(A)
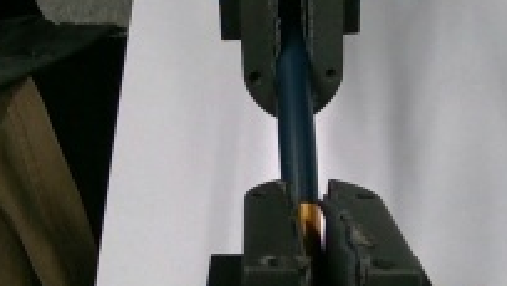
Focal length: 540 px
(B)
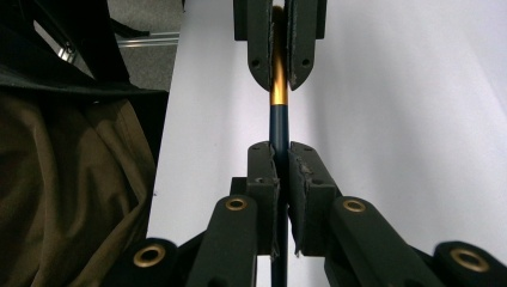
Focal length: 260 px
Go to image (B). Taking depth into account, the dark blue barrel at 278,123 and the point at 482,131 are nineteen centimetres apart.
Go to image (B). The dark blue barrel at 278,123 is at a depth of nine centimetres.
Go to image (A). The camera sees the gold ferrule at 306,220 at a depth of nine centimetres.
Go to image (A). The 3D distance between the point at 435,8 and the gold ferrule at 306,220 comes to fifteen centimetres.
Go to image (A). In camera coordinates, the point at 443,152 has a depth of nineteen centimetres.
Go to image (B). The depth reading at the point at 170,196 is nineteen centimetres.
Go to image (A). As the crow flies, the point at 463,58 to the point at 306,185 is thirteen centimetres.
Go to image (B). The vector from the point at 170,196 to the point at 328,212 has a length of fifteen centimetres.
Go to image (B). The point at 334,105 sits twenty-one centimetres from the camera.
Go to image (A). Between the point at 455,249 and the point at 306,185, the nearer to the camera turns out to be the point at 306,185.
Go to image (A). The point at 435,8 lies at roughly twenty-one centimetres from the camera.
